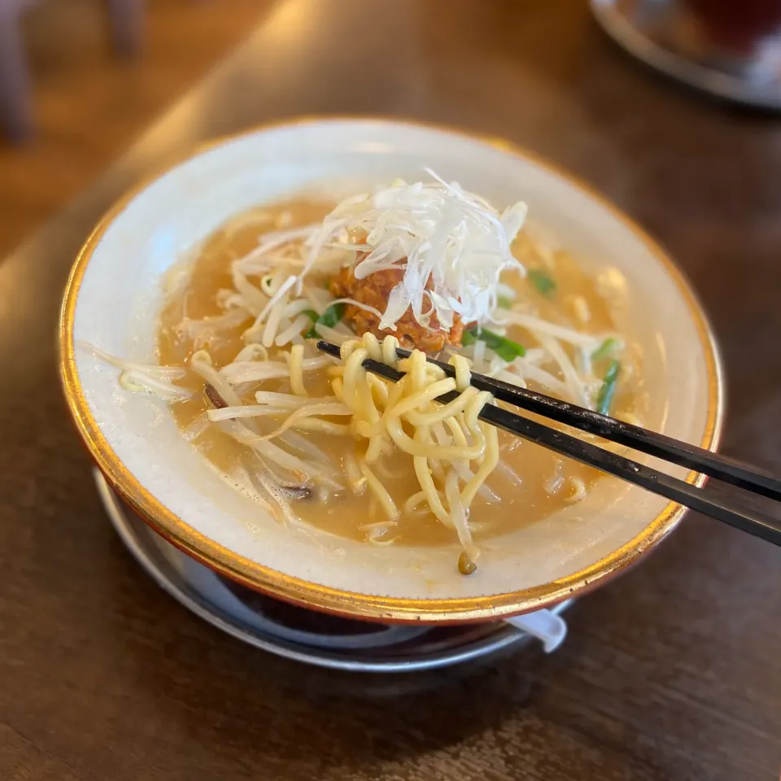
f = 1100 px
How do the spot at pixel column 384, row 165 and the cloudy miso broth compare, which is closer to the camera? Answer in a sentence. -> The cloudy miso broth sits closer.
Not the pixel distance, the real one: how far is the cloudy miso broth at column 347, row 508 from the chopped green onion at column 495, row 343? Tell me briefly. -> Straight line: 3.5 inches.
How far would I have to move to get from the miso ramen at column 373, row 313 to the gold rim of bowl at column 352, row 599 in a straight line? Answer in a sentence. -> The distance is about 4.4 inches.
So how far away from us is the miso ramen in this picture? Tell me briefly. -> Depth: 15.4 inches.
